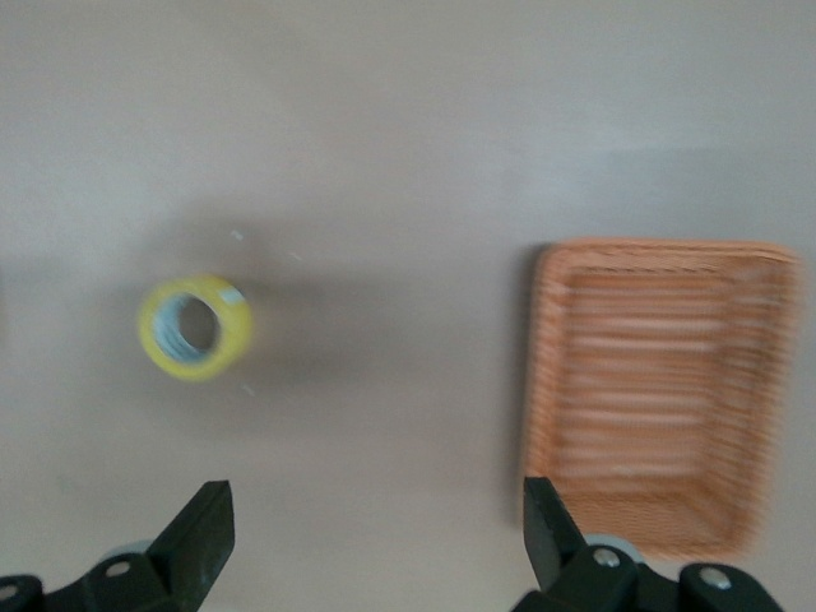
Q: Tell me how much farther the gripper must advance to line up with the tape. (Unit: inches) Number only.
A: 14.6
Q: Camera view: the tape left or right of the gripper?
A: left
